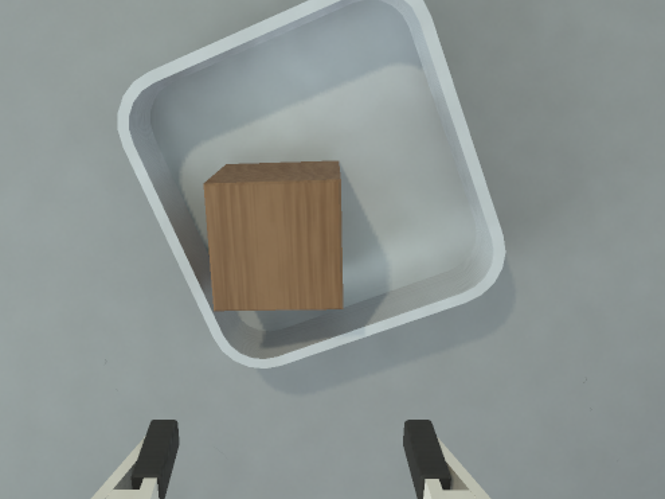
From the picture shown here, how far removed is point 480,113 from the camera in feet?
0.854

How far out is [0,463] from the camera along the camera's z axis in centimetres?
31.3

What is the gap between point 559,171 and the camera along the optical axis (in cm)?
26.8

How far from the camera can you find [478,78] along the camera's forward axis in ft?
0.840

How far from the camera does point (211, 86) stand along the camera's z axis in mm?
253

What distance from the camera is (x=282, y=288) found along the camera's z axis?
0.226 metres

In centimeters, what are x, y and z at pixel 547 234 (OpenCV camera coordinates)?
(9.9, -0.7, 27.7)

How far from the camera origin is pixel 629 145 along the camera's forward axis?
265 mm

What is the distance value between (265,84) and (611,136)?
0.154 m

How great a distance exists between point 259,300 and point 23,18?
0.165 metres

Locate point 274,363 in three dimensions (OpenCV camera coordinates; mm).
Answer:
(-26, 51, 260)

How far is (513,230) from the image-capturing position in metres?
0.276
